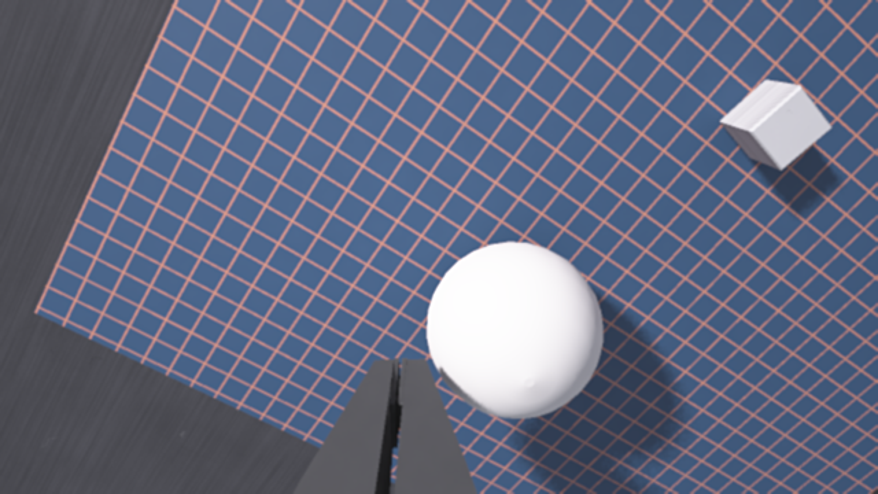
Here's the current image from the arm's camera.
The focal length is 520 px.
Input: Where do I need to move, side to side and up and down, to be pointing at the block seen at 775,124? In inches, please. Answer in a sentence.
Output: Translate 4.2 inches to the right and 2.6 inches up.
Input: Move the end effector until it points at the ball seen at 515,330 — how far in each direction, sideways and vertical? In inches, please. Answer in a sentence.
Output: Jog 1.2 inches to the right and 0.8 inches up.
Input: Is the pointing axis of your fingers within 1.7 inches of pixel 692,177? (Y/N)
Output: N
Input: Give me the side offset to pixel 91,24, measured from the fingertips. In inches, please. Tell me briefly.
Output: Close to 3.5 inches to the left.
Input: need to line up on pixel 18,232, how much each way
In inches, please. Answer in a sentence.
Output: That's 5.1 inches to the left and 1.1 inches up.
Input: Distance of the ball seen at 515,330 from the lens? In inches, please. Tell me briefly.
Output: 5.3 inches or so.
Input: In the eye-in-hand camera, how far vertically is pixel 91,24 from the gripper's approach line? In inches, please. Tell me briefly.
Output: Estimate: 3.6 inches up.
